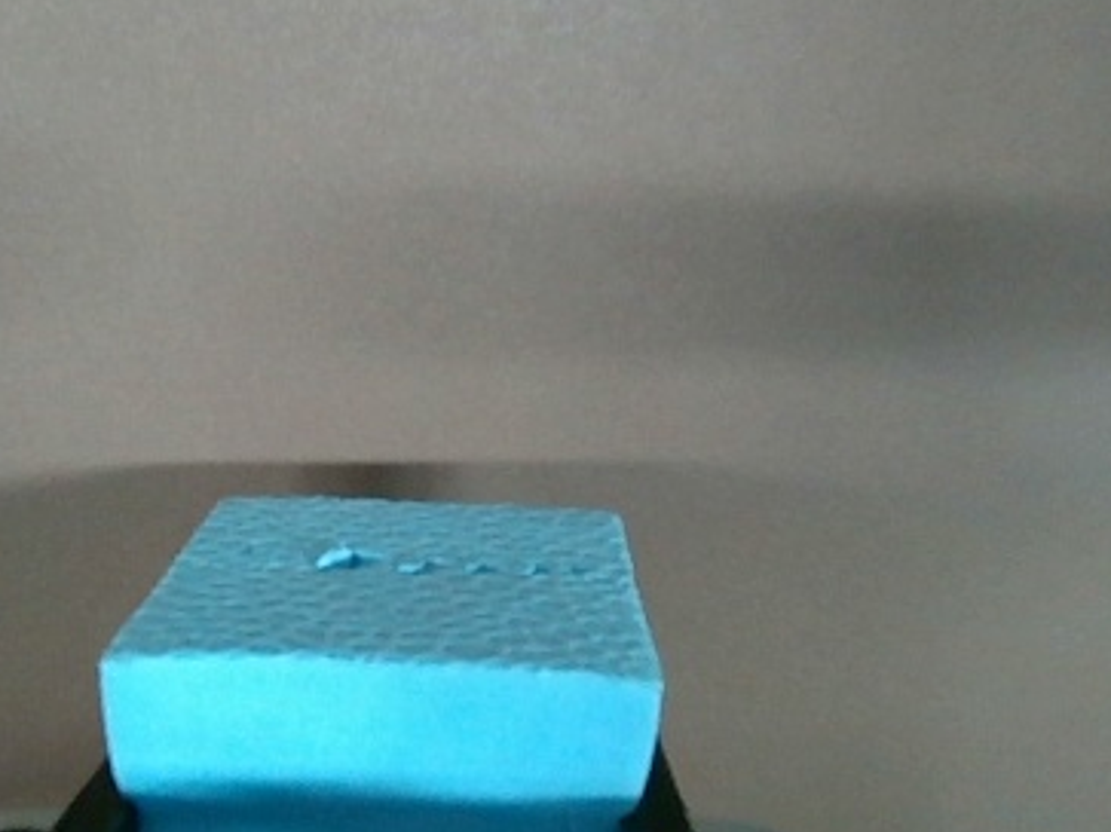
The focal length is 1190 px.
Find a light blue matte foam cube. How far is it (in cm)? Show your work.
Location: (384, 711)
Endpoints: (117, 780), (644, 780)
Apparent span = 644 − 117 = 527 px
True span ≈ 5.7 cm
Depth = focal length × true span ÷ apparent span = 1190 × 5.7 ÷ 527 = 12.9 cm
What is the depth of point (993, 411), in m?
0.24
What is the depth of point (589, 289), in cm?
21.6
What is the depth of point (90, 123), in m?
0.19
